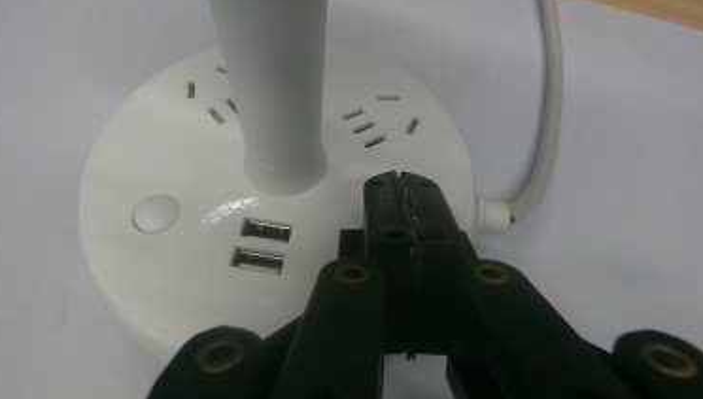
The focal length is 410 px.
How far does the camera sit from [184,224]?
0.112 meters

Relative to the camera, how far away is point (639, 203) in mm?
165

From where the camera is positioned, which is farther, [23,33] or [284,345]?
[23,33]

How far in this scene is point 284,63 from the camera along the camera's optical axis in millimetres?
80

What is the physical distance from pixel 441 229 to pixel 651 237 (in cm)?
12.6

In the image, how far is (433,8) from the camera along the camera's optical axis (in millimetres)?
217

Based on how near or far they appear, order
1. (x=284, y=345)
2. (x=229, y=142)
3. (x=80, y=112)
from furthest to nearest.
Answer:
(x=80, y=112) > (x=229, y=142) > (x=284, y=345)

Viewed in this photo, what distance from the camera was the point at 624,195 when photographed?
167mm

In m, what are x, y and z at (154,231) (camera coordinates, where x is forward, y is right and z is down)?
(0.110, -0.053, 0.009)

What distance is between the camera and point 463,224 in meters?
0.104

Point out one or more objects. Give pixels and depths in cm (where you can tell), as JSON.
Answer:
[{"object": "upright stem", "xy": [269, 76], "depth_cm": 8.3}, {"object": "white cable", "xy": [547, 104]}, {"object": "round button", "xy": [155, 214], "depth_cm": 11.2}]

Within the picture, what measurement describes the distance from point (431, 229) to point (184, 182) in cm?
7.4

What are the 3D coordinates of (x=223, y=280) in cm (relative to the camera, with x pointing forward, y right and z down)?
(10.5, -3.2, 2.1)

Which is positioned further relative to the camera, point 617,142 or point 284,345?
point 617,142

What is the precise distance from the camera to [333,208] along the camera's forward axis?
0.116m

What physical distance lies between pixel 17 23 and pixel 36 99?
0.164ft

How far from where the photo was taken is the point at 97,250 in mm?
107

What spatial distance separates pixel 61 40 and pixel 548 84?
0.223 meters
